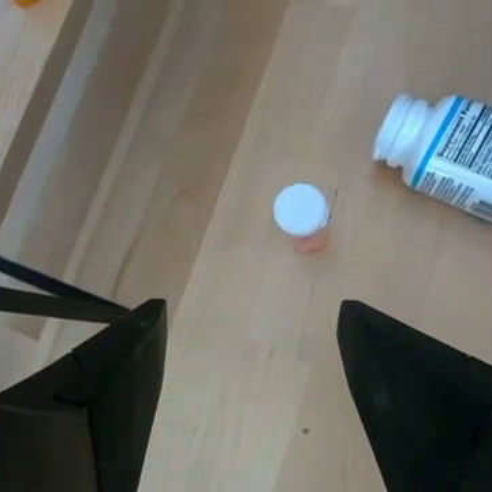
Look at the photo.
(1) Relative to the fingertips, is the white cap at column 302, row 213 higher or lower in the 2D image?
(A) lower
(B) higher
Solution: B
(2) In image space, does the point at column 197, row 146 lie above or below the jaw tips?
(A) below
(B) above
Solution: B
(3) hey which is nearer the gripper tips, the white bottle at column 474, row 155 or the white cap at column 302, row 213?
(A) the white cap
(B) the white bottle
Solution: A
